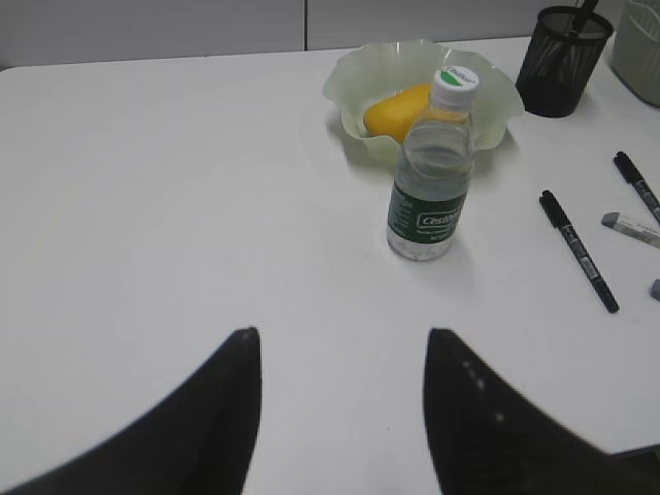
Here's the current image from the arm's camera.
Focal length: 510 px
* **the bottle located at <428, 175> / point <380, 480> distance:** 8.4 inches.
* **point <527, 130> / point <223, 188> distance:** 14.0 inches.
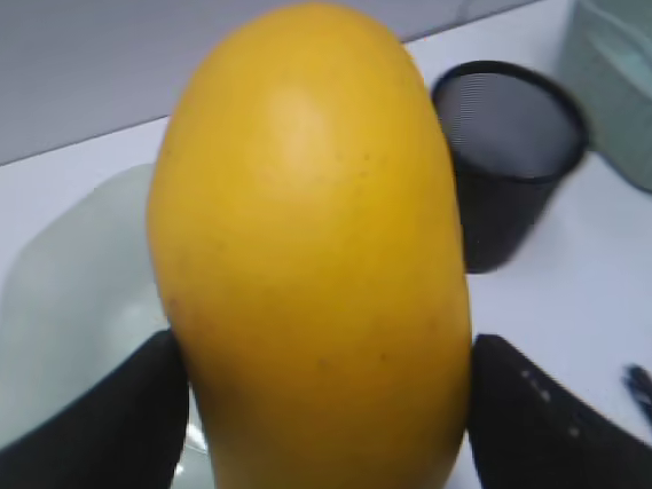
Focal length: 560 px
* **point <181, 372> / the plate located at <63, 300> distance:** 7.8 inches.
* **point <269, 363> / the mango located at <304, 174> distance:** 1.2 inches.
